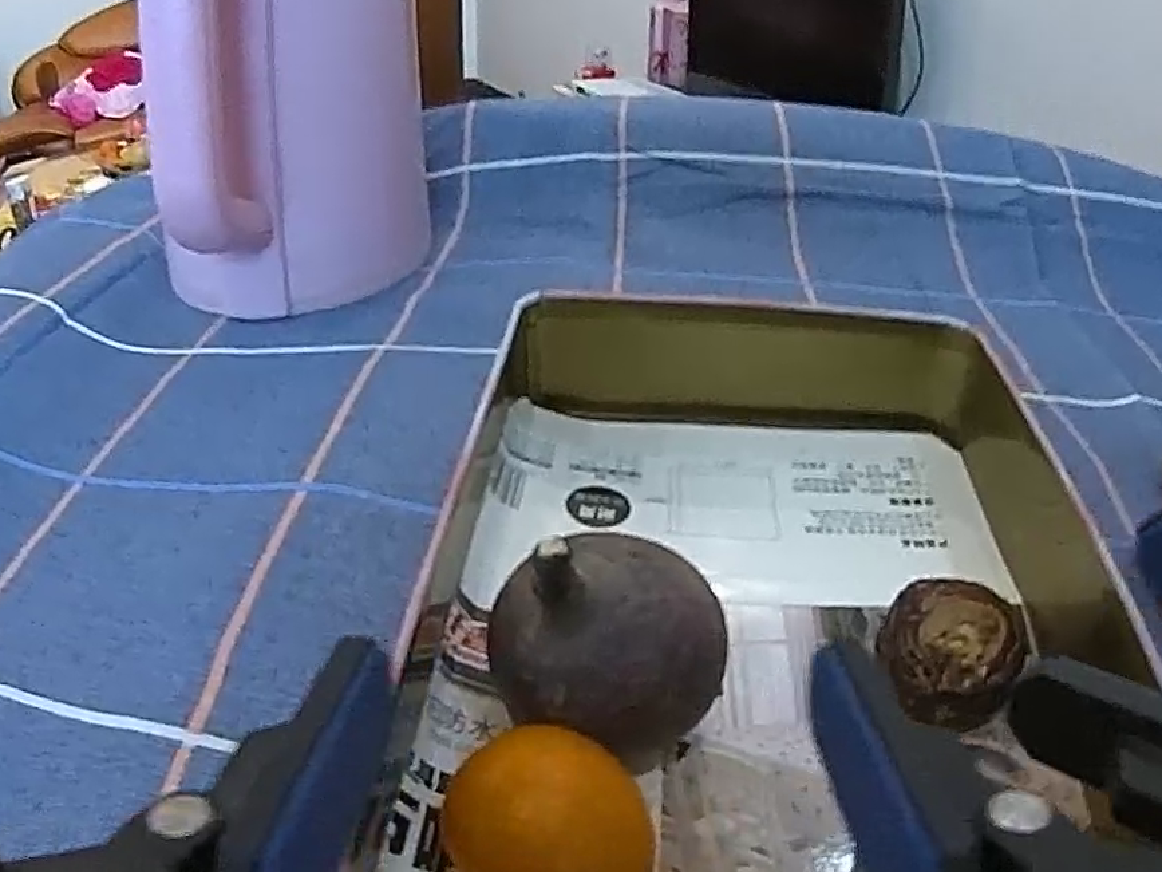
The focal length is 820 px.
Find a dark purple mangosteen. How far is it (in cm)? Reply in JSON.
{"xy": [608, 654], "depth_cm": 14.6}
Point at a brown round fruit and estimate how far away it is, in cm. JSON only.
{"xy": [952, 651], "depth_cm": 16.3}
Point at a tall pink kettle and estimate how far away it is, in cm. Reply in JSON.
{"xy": [280, 75], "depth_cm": 28.7}
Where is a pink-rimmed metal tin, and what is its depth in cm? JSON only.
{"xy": [1048, 524], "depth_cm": 18.6}
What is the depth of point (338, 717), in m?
0.097
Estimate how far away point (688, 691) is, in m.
0.151
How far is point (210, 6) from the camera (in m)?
0.225
